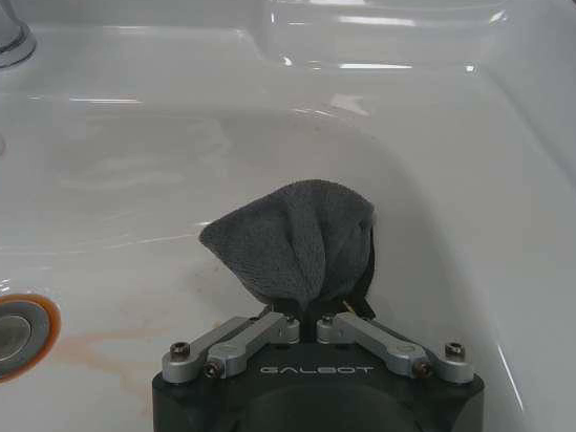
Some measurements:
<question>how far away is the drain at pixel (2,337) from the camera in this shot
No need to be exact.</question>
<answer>From the lens, the drain at pixel (2,337) is about 27cm away.</answer>
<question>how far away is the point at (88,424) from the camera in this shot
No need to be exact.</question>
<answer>From the lens, the point at (88,424) is about 24cm away.</answer>
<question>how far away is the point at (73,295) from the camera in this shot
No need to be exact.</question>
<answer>From the lens, the point at (73,295) is about 28cm away.</answer>
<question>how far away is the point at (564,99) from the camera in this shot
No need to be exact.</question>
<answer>From the lens, the point at (564,99) is about 24cm away.</answer>
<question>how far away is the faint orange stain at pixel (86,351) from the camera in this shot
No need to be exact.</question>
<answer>From the lens, the faint orange stain at pixel (86,351) is about 26cm away.</answer>
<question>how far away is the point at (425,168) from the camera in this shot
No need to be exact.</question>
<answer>From the lens, the point at (425,168) is about 22cm away.</answer>
